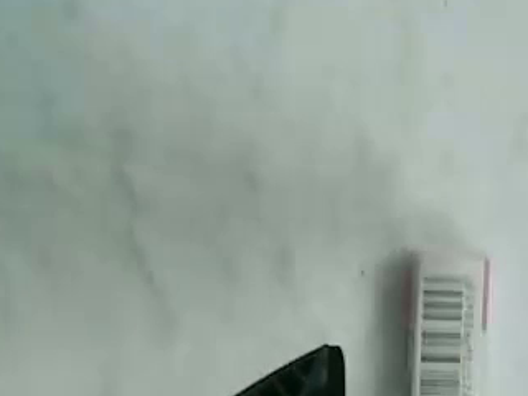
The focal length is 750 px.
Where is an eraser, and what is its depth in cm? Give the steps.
Location: (449, 291)
Opposite edges: (411, 381), (482, 383)
Size in the image = √((482 - 411)² + (383 - 381)²) = 71 px
Actual size ≈ 1.6 cm
Depth = focal length · actual size / size in the image = 750 · 1.6 / 71 = 16.9 cm
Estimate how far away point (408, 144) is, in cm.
18.2
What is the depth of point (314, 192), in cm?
18.0
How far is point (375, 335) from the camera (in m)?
0.18
